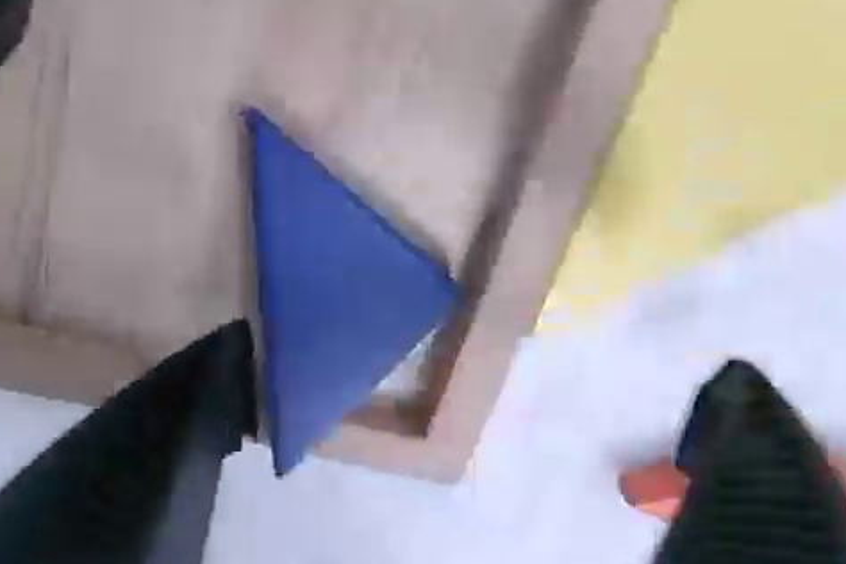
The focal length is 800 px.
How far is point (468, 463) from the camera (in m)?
0.162
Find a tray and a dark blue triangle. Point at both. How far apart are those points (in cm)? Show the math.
Tray: at (161, 41), depth ≈ 12.8 cm
Dark blue triangle: at (331, 282), depth ≈ 13.5 cm
Gap in the image plane ≈ 4.7 cm
Depth gap = 13.5 − 12.8 = 0.7 cm
Distance = √(gap in the image plane² + depth gap²) = √(4.7² + 0.7²) = 4.8 cm
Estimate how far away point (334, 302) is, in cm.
13.6
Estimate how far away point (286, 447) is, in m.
0.143
